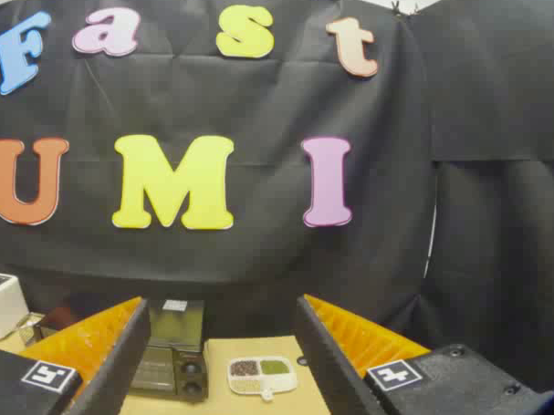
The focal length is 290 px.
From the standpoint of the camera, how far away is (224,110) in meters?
0.82

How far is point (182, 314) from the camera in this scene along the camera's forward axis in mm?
571

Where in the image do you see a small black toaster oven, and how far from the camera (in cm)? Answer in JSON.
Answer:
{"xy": [175, 355], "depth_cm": 42.3}

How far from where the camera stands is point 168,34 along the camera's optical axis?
0.74 meters

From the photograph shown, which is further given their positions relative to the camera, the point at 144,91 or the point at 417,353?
the point at 144,91

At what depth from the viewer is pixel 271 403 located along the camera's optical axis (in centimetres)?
49.5

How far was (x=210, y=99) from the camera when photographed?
31.88 inches

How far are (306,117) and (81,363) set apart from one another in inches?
35.66

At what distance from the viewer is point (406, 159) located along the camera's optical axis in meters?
0.95

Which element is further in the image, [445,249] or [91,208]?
[445,249]

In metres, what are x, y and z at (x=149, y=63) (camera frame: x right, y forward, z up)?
(-0.379, 0.741, 0.512)

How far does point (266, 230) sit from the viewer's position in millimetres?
854

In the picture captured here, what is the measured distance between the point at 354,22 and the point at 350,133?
1.753 feet

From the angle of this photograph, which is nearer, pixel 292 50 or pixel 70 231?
pixel 70 231

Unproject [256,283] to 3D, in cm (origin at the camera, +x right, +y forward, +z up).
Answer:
(-5.6, 85.1, -26.0)

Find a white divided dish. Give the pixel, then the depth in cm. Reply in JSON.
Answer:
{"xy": [261, 376], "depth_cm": 59.2}

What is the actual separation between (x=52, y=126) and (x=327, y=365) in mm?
974

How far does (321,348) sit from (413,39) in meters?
1.32

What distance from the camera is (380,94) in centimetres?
90.9
